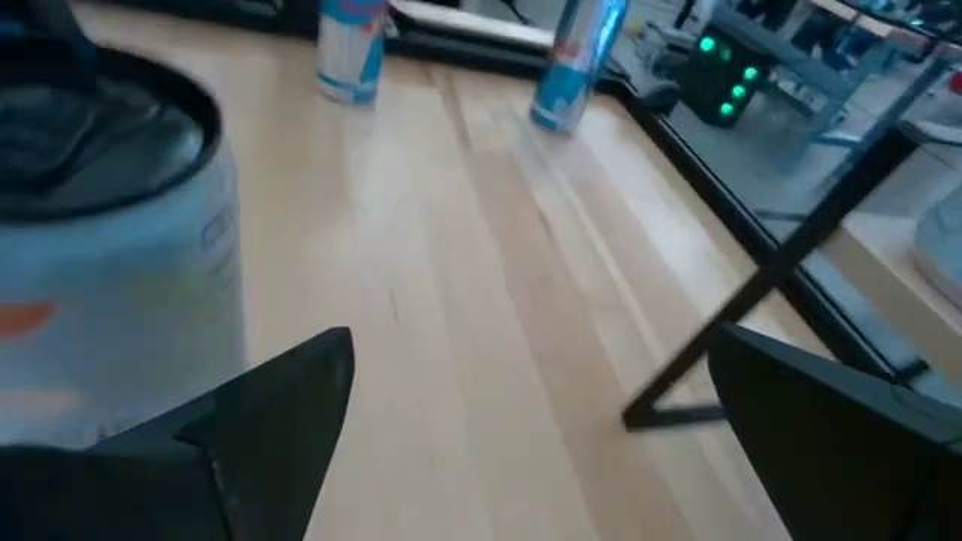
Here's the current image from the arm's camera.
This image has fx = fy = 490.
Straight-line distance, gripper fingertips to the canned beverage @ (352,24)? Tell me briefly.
It's 34.9 centimeters.
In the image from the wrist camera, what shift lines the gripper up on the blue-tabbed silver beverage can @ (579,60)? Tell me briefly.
7.8 centimeters right and 7.7 centimeters up.
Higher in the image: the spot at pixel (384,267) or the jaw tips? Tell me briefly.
The spot at pixel (384,267) is higher in the image.
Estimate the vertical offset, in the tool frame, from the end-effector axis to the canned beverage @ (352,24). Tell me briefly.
It's 10.0 centimeters up.
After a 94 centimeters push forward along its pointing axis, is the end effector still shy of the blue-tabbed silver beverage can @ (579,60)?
No
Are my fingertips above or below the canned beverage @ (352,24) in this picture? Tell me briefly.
The fingertips appear below the canned beverage @ (352,24) in the picture.
